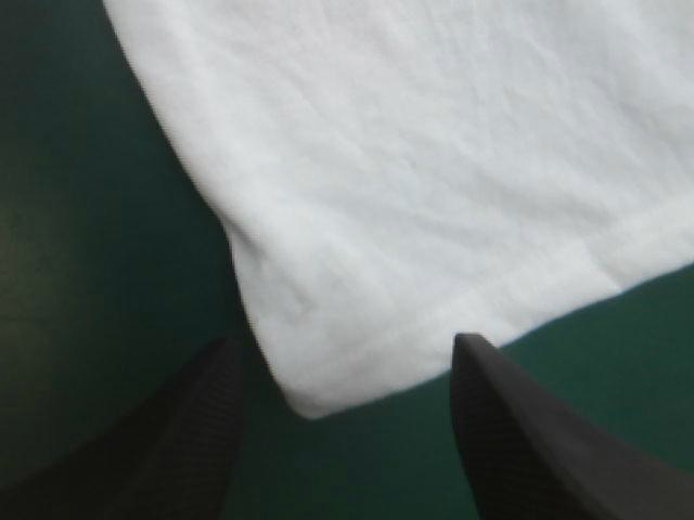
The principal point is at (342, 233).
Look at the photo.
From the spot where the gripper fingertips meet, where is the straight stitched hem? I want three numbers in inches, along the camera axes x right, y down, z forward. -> (3.7, -1.1, 2.0)
